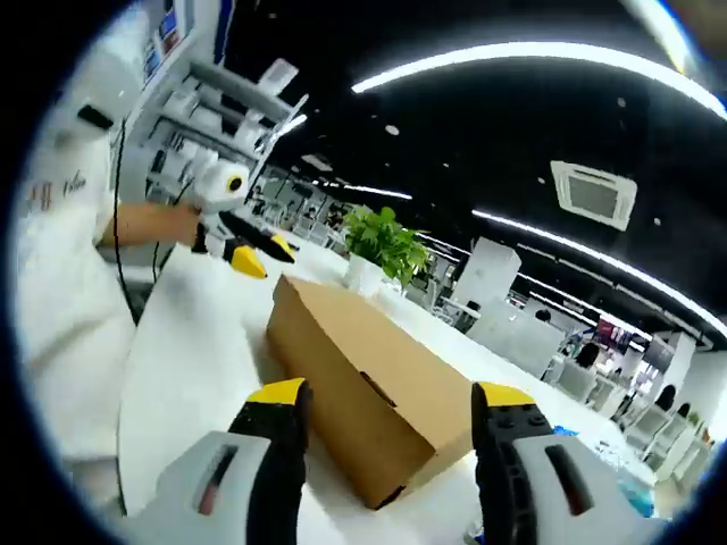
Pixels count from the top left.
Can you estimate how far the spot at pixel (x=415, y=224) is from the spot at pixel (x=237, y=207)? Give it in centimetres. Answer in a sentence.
I get 573 centimetres.

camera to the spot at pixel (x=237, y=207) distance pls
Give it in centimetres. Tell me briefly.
29 centimetres.

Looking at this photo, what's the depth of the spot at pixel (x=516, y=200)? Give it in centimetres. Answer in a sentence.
It's roughly 311 centimetres from the lens.

